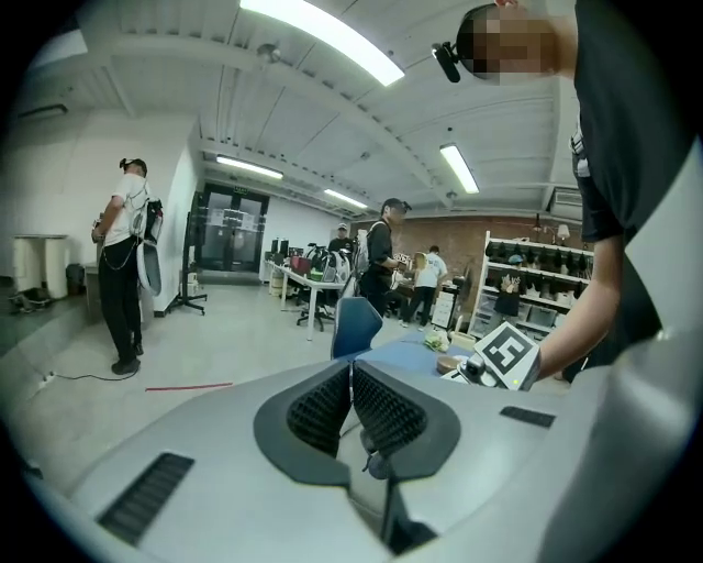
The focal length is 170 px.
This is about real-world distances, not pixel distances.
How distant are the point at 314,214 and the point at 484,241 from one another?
16.137ft

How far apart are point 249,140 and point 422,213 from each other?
166.46 inches

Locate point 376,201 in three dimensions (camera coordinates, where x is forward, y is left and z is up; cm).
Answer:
(455.9, -71.9, 225.1)

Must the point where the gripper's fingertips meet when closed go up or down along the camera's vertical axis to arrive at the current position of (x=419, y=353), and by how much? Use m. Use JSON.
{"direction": "down", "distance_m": 0.349}

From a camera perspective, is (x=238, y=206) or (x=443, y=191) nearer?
(x=443, y=191)

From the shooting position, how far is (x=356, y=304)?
1188 mm

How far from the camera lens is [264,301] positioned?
3.23 meters

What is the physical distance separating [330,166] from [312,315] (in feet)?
9.73

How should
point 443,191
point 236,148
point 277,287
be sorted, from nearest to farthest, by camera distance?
point 236,148
point 443,191
point 277,287

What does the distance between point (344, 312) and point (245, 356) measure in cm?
124.9

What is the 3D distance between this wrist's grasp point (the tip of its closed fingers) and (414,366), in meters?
0.73

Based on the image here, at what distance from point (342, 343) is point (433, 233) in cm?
390.6

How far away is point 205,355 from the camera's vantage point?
1.26m

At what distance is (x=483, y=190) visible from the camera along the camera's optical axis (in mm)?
2598

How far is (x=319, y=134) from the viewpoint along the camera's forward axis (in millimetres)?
2085

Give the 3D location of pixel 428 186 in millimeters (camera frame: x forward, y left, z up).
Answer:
(2756, -1468, 1760)

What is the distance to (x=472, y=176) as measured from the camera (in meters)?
1.84

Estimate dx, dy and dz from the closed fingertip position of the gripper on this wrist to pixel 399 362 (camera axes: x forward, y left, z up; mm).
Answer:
(600, -214, -334)

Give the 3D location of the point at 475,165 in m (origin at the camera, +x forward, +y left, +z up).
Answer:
(2.031, -2.017, 1.857)

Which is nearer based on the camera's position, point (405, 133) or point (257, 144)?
point (405, 133)

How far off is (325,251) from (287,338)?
1.23m

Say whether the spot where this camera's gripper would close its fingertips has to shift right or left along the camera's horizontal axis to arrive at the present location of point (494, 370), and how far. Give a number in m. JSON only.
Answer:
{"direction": "right", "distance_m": 0.181}

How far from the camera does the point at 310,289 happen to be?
2.63 m

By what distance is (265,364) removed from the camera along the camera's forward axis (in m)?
1.43

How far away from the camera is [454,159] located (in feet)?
5.34

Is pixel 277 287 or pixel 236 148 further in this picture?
pixel 277 287

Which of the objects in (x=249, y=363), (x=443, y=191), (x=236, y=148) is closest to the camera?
(x=249, y=363)
